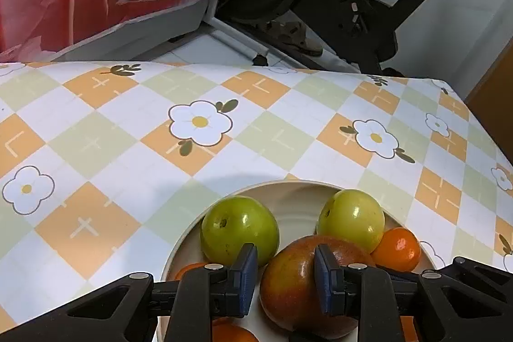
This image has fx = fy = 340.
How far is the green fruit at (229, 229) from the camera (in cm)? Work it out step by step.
True size ≈ 4.5 cm
Edge pixels: (200, 229), (279, 230)
Size in the image = √((279 − 200)² + (230 − 229)²) = 79 px
Depth = focal length × true size ÷ size in the image = 340 × 4.5 ÷ 79 = 19.4 cm
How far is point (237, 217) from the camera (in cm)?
18.4
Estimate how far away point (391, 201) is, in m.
0.298
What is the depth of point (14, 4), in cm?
46.6
